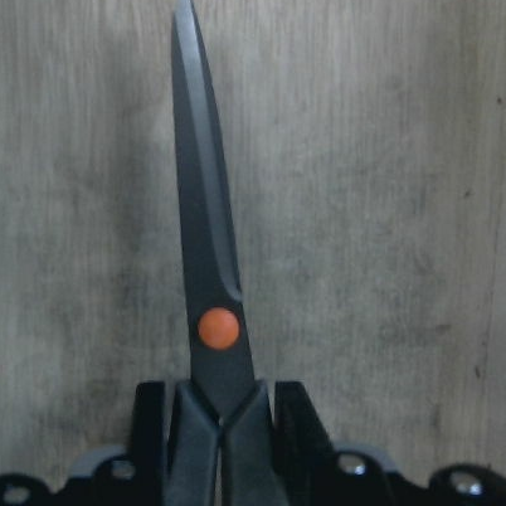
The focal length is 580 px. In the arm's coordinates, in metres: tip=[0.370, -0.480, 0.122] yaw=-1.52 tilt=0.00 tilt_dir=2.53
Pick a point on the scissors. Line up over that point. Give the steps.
Scissors: at (237, 452)
Where the gripper would land: (219, 416)
Gap right in the image ≈ 0.002 m
Gap up in the image ≈ 0.003 m
Image right, in the arm's axes = (cos(yaw), sin(yaw)) = (cos(-1.52), sin(-1.52)) = (0.051, -0.999)
Image up, in the arm's axes = (-sin(yaw), cos(yaw)) = (0.999, 0.051)
Move = gap right * image right + gap up * image up = 0.002 * (0.051, -0.999) + 0.003 * (0.999, 0.051) = (0.003, -0.002) m
Target = tip + move = (0.370, -0.480) + (0.003, -0.002) = (0.373, -0.482) m
Distance to move = sqrt(0.003^2 + (-0.002)^2) = 0.004 m
Lined up before moving (within 0.02 m)? 0.004 < 0.02, so yes
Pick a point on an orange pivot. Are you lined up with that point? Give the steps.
Orange pivot: at (219, 329)
Where the gripper would land: (219, 416)
Gap right in the image ≈ 0.000 m
Gap up in the image ≈ 0.030 m
Image right, in the arm's axes = (cos(yaw), sin(yaw)) = (cos(-1.52), sin(-1.52)) = (0.051, -0.999)
Image up, in the arm's axes = (-sin(yaw), cos(yaw)) = (0.999, 0.051)
Move = gap right * image right + gap up * image up = 0.000 * (0.051, -0.999) + 0.030 * (0.999, 0.051) = (0.030, 0.002) m
Target = tip + move = (0.370, -0.480) + (0.030, 0.002) = (0.400, -0.478) m
Distance to move = sqrt(0.030^2 + 0.002^2) = 0.030 m
Lined up (within 0.02 m)? 0.030 >= 0.02, so no
